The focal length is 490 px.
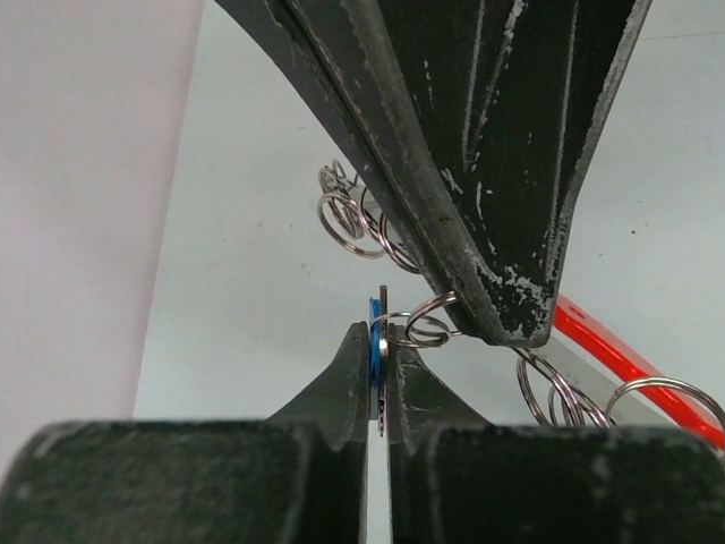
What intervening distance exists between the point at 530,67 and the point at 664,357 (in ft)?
0.92

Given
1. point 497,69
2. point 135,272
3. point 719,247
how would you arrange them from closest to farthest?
point 497,69, point 719,247, point 135,272

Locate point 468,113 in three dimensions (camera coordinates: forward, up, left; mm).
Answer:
(78, 25, -17)

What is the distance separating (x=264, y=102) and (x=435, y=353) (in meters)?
0.35

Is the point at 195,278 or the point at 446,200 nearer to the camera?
the point at 446,200

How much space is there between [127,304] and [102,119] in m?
0.23

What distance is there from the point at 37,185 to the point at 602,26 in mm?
621

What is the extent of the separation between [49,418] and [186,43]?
0.50 metres

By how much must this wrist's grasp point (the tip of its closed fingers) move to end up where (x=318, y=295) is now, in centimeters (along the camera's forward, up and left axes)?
(33.0, -0.3, 4.8)

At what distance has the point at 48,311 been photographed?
57.8cm

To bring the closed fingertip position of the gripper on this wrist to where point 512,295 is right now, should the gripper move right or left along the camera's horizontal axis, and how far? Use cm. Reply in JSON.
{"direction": "right", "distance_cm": 2.2}

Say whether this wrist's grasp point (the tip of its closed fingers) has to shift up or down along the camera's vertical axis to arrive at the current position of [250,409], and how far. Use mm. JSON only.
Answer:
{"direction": "down", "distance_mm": 127}

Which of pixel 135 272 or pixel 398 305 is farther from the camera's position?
pixel 135 272

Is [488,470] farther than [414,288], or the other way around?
[414,288]

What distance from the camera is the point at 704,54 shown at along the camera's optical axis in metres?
0.30

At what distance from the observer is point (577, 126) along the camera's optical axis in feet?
0.28

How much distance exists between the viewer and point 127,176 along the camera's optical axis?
0.62 m

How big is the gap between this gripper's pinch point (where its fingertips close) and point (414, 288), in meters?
0.27

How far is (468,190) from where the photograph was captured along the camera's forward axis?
81 mm

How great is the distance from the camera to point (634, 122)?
318 mm

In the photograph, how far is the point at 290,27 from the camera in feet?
0.29

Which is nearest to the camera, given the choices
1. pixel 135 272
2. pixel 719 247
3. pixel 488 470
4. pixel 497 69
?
pixel 488 470

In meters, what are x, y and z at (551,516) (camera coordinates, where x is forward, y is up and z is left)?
(0.030, -0.015, -0.012)

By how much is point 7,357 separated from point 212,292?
229 mm

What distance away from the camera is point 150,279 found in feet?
2.18

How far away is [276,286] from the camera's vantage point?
517mm

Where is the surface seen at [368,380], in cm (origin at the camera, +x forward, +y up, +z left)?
(10.0, -2.2, -0.1)
